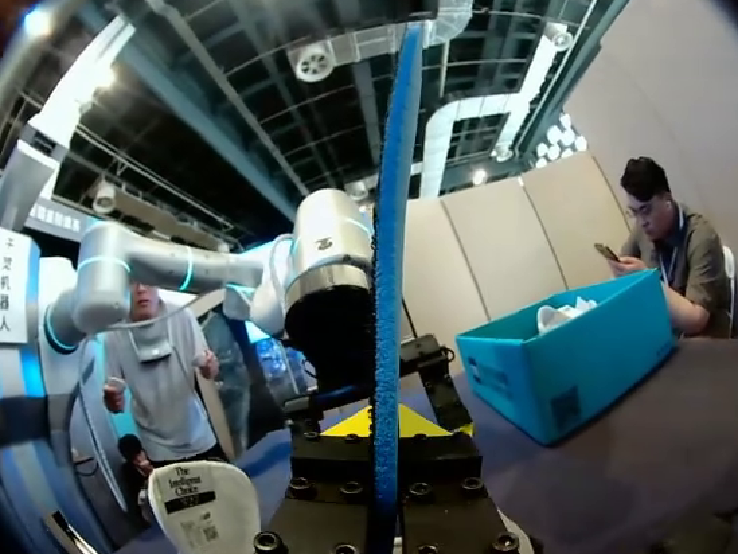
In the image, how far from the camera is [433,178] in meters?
5.907

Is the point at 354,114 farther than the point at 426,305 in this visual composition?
Yes

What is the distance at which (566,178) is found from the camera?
2016mm

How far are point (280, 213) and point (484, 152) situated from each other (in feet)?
16.290

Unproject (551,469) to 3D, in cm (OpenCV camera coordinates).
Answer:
(19.1, 19.9, 19.9)

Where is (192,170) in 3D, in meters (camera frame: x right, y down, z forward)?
(-3.343, -2.087, 4.349)

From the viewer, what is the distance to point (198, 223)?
573.3 cm

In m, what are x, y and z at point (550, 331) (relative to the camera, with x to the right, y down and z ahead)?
(0.206, 0.058, 0.270)

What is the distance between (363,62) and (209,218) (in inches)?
182.85

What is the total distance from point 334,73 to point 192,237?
4557 mm

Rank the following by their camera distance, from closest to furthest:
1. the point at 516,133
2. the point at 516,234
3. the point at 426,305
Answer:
the point at 426,305 < the point at 516,234 < the point at 516,133

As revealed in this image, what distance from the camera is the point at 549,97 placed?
14.048 ft

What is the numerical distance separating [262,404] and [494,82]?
6279mm

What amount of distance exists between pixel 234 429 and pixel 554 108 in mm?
7427

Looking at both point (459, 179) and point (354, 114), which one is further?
point (459, 179)

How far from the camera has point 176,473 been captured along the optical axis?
9.7 centimetres

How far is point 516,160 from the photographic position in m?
5.411

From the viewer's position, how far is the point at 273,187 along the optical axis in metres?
5.616

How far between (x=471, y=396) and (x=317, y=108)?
5.306 metres

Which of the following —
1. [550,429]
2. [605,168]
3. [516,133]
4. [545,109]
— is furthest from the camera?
[516,133]

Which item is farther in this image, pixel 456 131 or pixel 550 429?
pixel 456 131

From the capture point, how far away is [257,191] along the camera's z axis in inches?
220.80

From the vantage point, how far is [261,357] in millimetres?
2147
